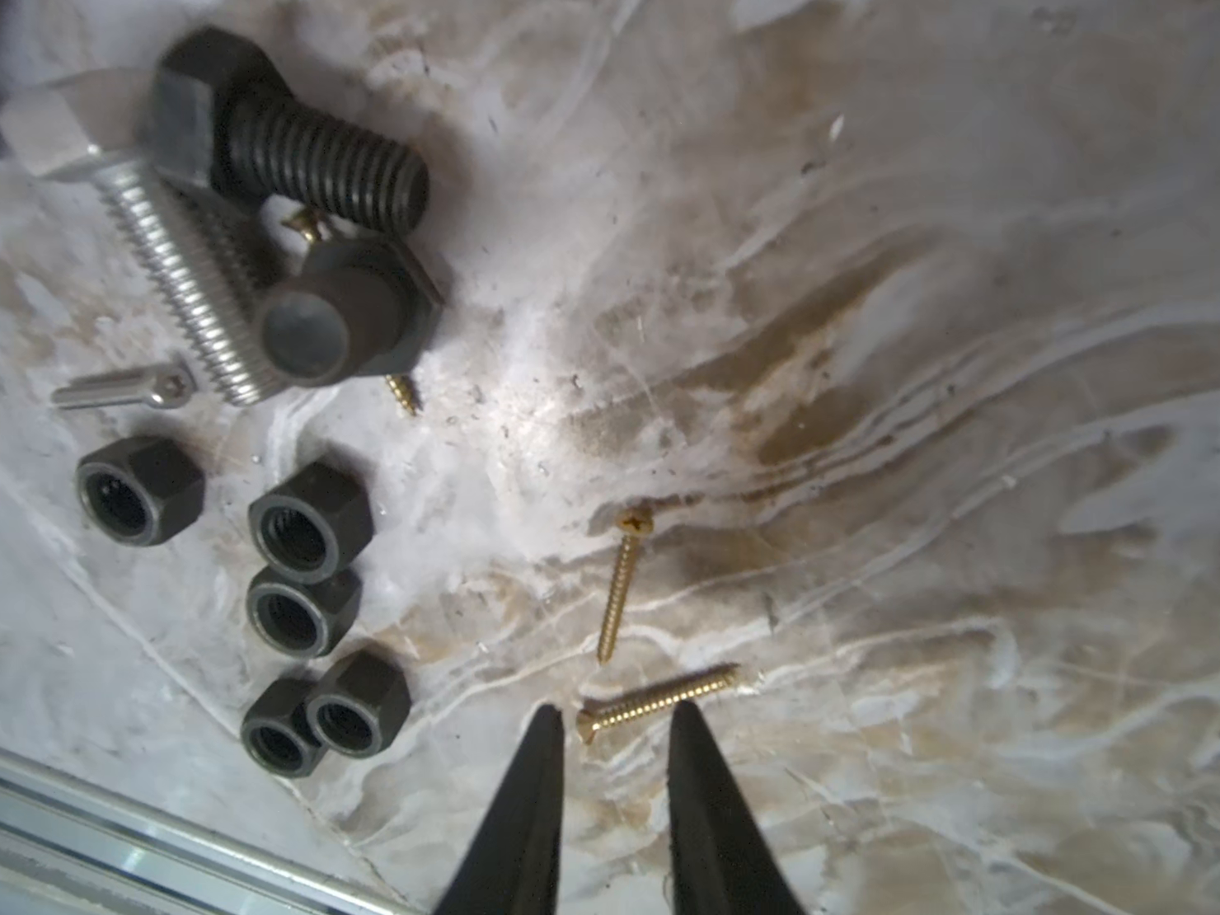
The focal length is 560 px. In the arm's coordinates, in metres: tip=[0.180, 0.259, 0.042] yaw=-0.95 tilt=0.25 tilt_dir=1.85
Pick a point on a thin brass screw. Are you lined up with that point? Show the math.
Thin brass screw: pixel (598, 717)
Where the gripper would land: (642, 617)
Error right in the image ~ -0.009 m
Error up in the image ~ -0.027 m
Image right, in the arm's axes = (cos(yaw), sin(yaw)) = (cos(-0.95), sin(-0.95)) = (0.582, -0.813)
Image up, in the arm's axes = (-sin(yaw), cos(yaw)) = (0.813, 0.582)
Move = error right * image right + error up * image up = -0.009 * (0.582, -0.813) + (-0.027) * (0.813, 0.582) = (-0.027, -0.008) m
Goal = tip + move = (0.180, 0.259) + (-0.027, -0.008) = (0.153, 0.251) m
Length of the move = sqrt((-0.027)**2 + (-0.008)**2) = 0.028 m
Lined up (within 0.02 m)? 0.028 >= 0.02, so no
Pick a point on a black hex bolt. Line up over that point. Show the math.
Black hex bolt: pixel (236, 140)
Where the gripper would land: (642, 617)
Error right in the image ~ -0.058 m
Error up in the image ~ 0.087 m
Image right, in the arm's axes = (cos(yaw), sin(yaw)) = (cos(-0.95), sin(-0.95)) = (0.582, -0.813)
Image up, in the arm's axes = (-sin(yaw), cos(yaw)) = (0.813, 0.582)
Move = error right * image right + error up * image up = -0.058 * (0.582, -0.813) + 0.087 * (0.813, 0.582) = (0.037, 0.098) m
Goal = tip + move = (0.180, 0.259) + (0.037, 0.098) = (0.217, 0.357) m
Length of the move = sqrt(0.037**2 + 0.098**2) = 0.105 m
Lined up before the move (within 0.02 m)? 0.105 >= 0.02, so no
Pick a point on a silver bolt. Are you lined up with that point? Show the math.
Silver bolt: pixel (159, 387)
Where the gripper would land: (642, 617)
Error right in the image ~ -0.100 m
Error up in the image ~ 0.044 m
Image right, in the arm's axes = (cos(yaw), sin(yaw)) = (cos(-0.95), sin(-0.95)) = (0.582, -0.813)
Image up, in the arm's axes = (-sin(yaw), cos(yaw)) = (0.813, 0.582)
Move = error right * image right + error up * image up = -0.100 * (0.582, -0.813) + 0.044 * (0.813, 0.582) = (-0.022, 0.107) m
Goal = tip + move = (0.180, 0.259) + (-0.022, 0.107) = (0.158, 0.366) m
Length of the move = sqrt((-0.022)**2 + 0.107**2) = 0.109 m
Lined up (within 0.02 m)? 0.109 >= 0.02, so no
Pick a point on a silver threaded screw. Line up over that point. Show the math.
Silver threaded screw: pixel (186, 257)
Where the gripper would land: (642, 617)
Error right in the image ~ -0.076 m
Error up in the image ~ 0.070 m
Image right, in the arm's axes = (cos(yaw), sin(yaw)) = (cos(-0.95), sin(-0.95)) = (0.582, -0.813)
Image up, in the arm's axes = (-sin(yaw), cos(yaw)) = (0.813, 0.582)
Move = error right * image right + error up * image up = -0.076 * (0.582, -0.813) + 0.070 * (0.813, 0.582) = (0.013, 0.103) m
Goal = tip + move = (0.180, 0.259) + (0.013, 0.103) = (0.193, 0.362) m
Length of the move = sqrt(0.013**2 + 0.103**2) = 0.104 m
Lined up before the move (within 0.02 m)? 0.104 >= 0.02, so no
